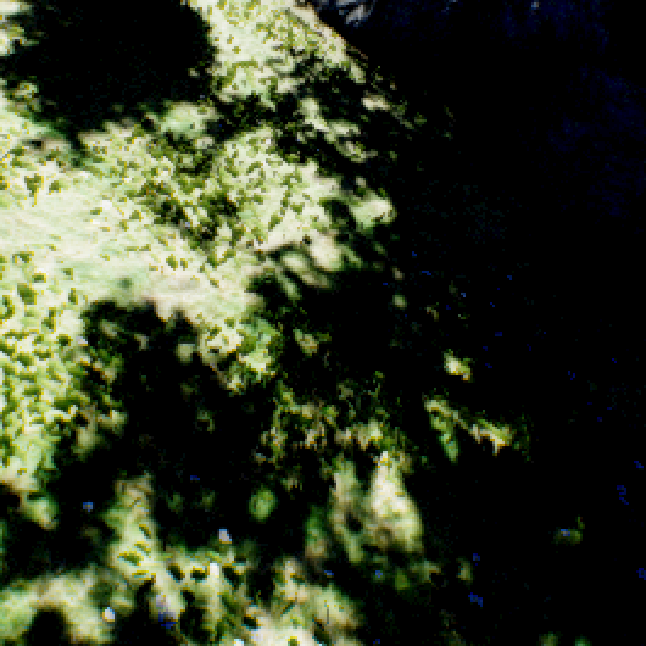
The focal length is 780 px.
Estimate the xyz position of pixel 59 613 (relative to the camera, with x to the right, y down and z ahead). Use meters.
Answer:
(-1.19, 1.25, 3.88)

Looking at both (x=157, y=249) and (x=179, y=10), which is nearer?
(x=157, y=249)

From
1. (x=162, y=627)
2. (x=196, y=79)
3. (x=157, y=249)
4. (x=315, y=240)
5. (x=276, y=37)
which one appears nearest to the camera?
(x=162, y=627)

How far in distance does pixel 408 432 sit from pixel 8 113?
14.0 feet

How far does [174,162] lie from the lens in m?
7.08

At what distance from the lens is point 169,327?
566 centimetres

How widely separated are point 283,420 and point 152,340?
1.05 meters

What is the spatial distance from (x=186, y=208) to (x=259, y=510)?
9.33 ft

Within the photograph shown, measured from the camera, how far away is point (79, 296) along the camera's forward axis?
5.46 m

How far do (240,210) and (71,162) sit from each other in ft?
4.98

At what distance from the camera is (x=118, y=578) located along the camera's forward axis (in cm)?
417

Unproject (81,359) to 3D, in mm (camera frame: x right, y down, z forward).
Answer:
(-1466, 182, 4867)

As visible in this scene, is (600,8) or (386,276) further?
(600,8)

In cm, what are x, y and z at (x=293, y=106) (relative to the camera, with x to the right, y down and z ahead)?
(-36, -259, 896)

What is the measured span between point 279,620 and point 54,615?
1201mm

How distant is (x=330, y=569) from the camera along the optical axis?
4883 millimetres

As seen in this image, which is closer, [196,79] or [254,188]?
[254,188]

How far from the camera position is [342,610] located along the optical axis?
4739 mm

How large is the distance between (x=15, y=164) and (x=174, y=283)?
1.61 m

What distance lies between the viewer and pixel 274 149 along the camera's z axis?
7958 mm

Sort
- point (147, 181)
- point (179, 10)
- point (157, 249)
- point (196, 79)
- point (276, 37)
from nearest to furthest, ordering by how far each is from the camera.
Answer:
point (157, 249) → point (147, 181) → point (196, 79) → point (179, 10) → point (276, 37)

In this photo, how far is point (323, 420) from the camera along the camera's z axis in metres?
5.64

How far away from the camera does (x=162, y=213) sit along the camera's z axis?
6.50m
